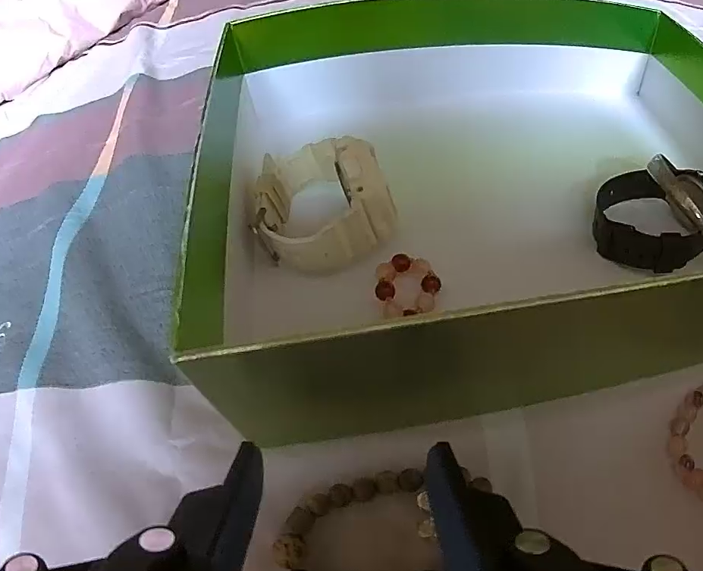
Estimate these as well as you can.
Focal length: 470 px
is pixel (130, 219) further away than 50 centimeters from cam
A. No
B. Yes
A
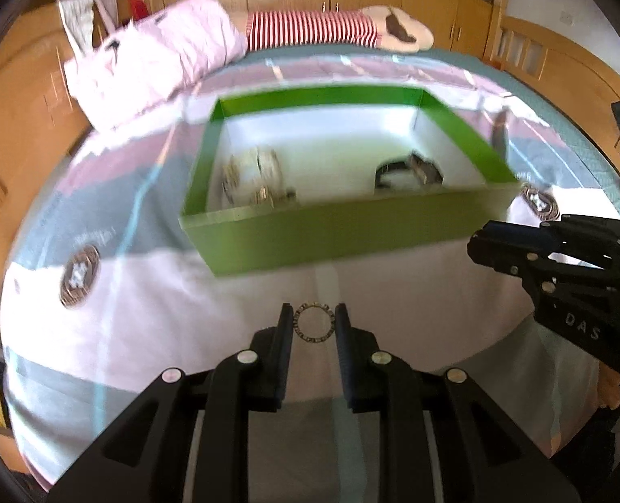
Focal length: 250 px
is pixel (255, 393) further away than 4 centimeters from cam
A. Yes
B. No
A
